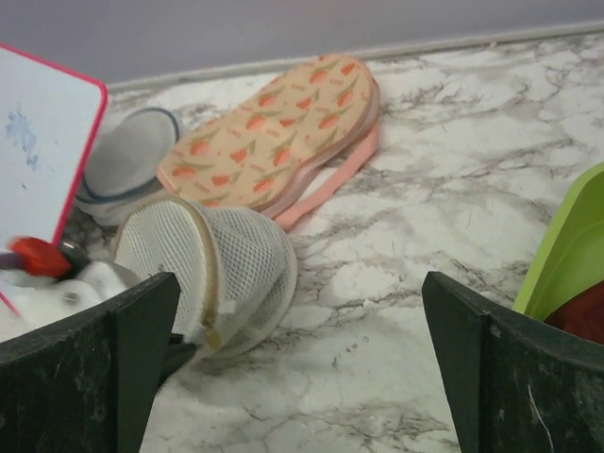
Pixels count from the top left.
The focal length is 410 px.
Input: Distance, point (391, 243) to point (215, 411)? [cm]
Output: I get 24.1 cm.
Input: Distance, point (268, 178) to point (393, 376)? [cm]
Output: I get 27.7 cm.
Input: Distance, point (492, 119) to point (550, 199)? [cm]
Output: I get 13.2 cm.
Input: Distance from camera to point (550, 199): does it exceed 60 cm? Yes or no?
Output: No
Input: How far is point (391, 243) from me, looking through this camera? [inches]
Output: 17.0 in from the camera.
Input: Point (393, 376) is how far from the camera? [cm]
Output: I'd say 35.7 cm.
